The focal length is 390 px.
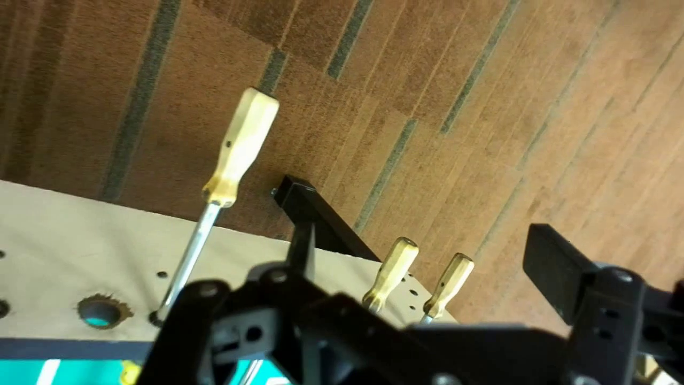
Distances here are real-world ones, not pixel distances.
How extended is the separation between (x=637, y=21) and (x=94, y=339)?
99.40 inches

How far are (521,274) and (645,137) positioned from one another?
117.8cm

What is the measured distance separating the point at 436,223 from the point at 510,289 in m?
1.069

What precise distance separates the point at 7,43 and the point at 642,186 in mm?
3513

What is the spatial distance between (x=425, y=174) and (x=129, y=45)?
4.002 feet

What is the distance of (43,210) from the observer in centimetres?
52.1

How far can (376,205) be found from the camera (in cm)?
169.6

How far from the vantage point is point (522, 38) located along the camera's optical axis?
5.414 feet

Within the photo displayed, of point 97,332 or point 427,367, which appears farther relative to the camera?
point 97,332

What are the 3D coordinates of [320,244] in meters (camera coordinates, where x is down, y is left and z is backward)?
(0.146, 0.069, -1.141)

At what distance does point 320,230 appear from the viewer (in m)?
1.160

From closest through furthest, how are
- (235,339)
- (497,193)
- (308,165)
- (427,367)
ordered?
(427,367) < (235,339) < (308,165) < (497,193)

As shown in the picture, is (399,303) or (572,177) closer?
(399,303)

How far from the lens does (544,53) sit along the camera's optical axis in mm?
1755

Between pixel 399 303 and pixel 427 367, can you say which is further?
pixel 399 303

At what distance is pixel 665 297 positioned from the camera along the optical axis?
113mm

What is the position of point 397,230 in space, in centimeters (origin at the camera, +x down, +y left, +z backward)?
(16.9, -24.7, -183.5)

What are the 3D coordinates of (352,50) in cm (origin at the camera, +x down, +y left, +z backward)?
(-48.8, -2.7, -132.9)

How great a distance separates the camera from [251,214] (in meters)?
1.400

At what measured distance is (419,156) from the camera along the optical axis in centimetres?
169.7

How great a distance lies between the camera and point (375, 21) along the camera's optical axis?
1322mm

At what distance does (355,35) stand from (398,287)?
855 millimetres

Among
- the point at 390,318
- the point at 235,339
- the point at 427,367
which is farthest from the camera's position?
the point at 390,318
